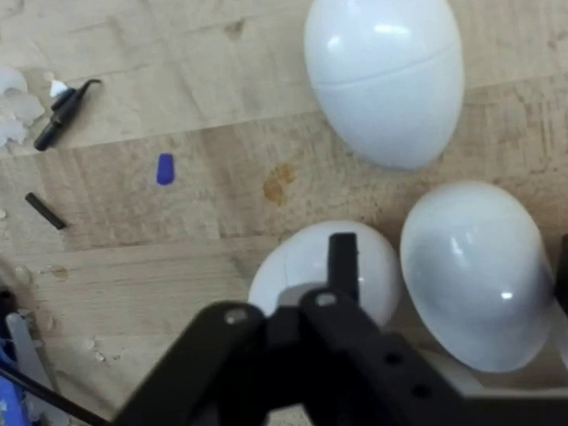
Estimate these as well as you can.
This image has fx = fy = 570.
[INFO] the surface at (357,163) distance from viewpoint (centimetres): 20.7
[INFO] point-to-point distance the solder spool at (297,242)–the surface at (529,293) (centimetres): no solder spool visible
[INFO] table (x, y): (206,198)
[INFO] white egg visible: yes
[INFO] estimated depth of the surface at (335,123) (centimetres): 16.9
